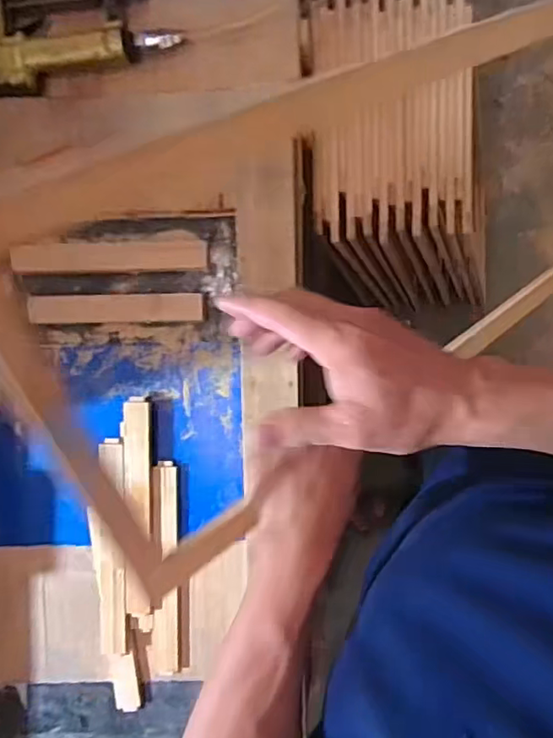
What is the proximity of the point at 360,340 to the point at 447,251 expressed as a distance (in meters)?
0.522

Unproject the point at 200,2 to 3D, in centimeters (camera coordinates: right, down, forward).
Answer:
(-8.1, -42.1, 71.9)

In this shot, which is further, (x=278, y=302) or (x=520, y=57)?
(x=520, y=57)

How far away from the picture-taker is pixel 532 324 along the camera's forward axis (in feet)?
4.629

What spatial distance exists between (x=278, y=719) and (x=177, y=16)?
741 millimetres

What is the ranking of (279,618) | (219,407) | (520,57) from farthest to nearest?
1. (520,57)
2. (219,407)
3. (279,618)

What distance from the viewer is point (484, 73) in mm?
1367

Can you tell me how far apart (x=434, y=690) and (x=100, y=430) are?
1.685ft

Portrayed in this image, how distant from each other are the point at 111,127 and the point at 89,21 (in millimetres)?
137

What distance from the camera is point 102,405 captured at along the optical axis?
0.696 metres

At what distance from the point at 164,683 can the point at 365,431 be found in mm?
534

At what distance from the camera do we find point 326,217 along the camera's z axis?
77.1 cm

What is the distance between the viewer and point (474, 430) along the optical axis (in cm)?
31.3

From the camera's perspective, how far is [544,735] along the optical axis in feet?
0.664

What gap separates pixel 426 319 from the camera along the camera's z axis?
781 millimetres

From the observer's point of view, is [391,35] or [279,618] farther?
[391,35]

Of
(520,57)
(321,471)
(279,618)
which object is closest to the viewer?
(279,618)

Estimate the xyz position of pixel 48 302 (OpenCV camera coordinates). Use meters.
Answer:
(-0.254, -0.072, 0.699)

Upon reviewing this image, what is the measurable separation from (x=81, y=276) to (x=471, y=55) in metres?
0.477

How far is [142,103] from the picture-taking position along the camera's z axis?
2.371 feet

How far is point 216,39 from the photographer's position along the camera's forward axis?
2.296 ft

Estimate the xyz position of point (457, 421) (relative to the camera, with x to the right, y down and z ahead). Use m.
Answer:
(0.105, 0.031, 0.312)
